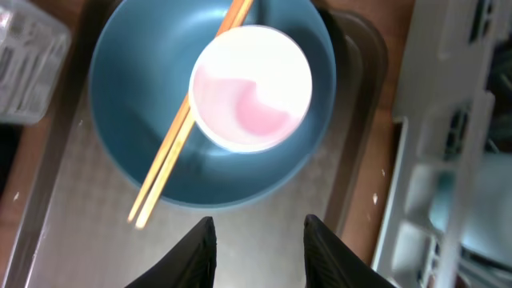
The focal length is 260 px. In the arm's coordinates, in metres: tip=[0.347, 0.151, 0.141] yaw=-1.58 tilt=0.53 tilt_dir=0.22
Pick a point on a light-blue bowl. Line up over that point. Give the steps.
Light-blue bowl: at (158, 31)
Going straight down, the gripper lands at: (275, 194)
Offset right in the image: about -0.109 m
Offset up in the image: about 0.152 m
Image right, in the arm's axes = (cos(yaw), sin(yaw)) = (cos(-1.58), sin(-1.58)) = (-0.009, -1.000)
Image up, in the arm's axes = (-sin(yaw), cos(yaw)) = (1.000, -0.009)
Move = offset right * image right + offset up * image up = -0.109 * (-0.009, -1.000) + 0.152 * (1.000, -0.009) = (0.153, 0.108) m
New position = tip + move = (0.347, 0.151) + (0.153, 0.108) = (0.500, 0.259) m
Length of the move = sqrt(0.153^2 + 0.108^2) = 0.187 m
Lined up before moving (within 0.02 m)? 0.187 >= 0.02, so no
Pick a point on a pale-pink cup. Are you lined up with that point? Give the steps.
Pale-pink cup: at (251, 84)
Going straight down, the gripper lands at: (275, 194)
Offset right in the image: about -0.010 m
Offset up in the image: about 0.076 m
Image right, in the arm's axes = (cos(yaw), sin(yaw)) = (cos(-1.58), sin(-1.58)) = (-0.009, -1.000)
Image up, in the arm's axes = (-sin(yaw), cos(yaw)) = (1.000, -0.009)
Move = offset right * image right + offset up * image up = -0.010 * (-0.009, -1.000) + 0.076 * (1.000, -0.009) = (0.076, 0.009) m
New position = tip + move = (0.347, 0.151) + (0.076, 0.009) = (0.423, 0.160) m
Length of the move = sqrt(0.076^2 + 0.009^2) = 0.077 m
Lined up (within 0.02 m)? 0.077 >= 0.02, so no
